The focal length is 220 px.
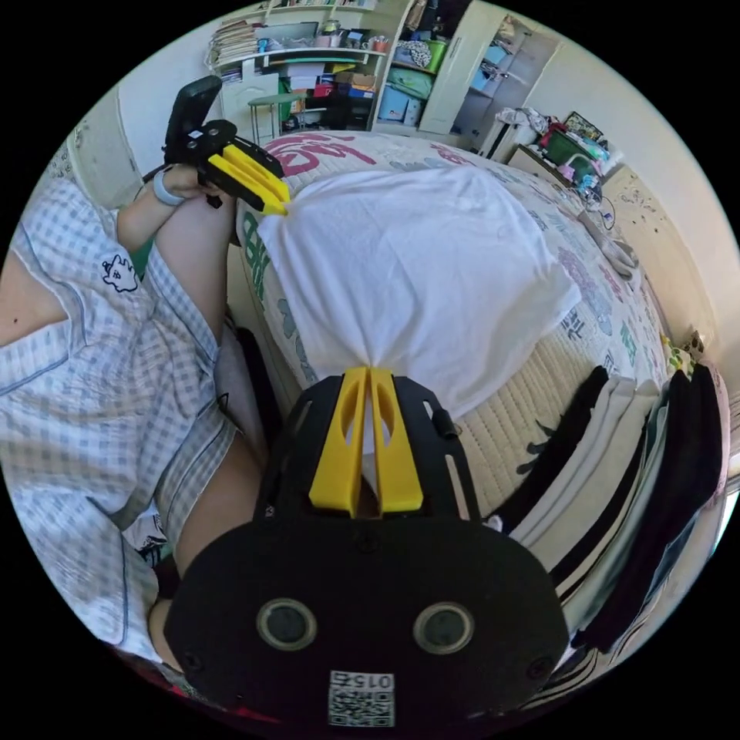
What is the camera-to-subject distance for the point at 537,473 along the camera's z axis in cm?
16.7

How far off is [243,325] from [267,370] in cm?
19.9

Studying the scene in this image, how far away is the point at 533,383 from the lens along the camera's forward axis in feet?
0.67

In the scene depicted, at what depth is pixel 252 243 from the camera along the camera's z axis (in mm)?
287

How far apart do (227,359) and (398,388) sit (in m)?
0.57

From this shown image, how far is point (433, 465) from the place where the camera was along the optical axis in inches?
2.68

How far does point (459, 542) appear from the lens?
42 mm

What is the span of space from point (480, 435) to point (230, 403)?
0.55m

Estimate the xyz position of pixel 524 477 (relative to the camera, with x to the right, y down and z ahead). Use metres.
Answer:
(0.157, 0.103, 0.171)

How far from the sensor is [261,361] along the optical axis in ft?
2.05

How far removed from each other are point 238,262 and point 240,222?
1.967 feet

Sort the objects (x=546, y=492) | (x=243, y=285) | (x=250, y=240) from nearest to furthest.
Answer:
1. (x=546, y=492)
2. (x=250, y=240)
3. (x=243, y=285)

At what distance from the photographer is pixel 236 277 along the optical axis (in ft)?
2.41

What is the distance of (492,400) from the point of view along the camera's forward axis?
0.619 feet

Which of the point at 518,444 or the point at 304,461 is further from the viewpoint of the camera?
the point at 518,444

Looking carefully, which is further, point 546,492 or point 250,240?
point 250,240

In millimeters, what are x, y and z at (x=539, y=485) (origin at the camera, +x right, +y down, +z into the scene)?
(167, 107, 156)

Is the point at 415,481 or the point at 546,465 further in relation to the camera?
the point at 546,465

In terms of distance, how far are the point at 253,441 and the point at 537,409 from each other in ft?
1.86

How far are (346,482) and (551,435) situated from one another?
0.25 m

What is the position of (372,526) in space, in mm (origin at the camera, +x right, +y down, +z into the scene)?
(1, 39, 48)

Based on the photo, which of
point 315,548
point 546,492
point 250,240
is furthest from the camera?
point 250,240

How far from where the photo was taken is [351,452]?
0.242 ft
